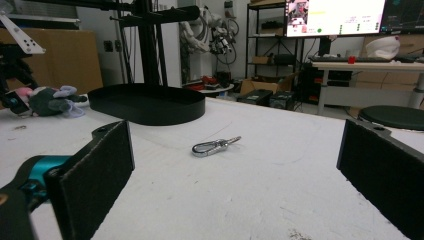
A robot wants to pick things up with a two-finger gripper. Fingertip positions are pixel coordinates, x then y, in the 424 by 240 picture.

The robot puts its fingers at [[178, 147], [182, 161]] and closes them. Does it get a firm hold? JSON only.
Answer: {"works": false, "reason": "misses"}

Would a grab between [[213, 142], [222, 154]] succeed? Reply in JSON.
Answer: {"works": true}

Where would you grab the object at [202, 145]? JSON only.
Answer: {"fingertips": [[187, 151], [245, 144]]}

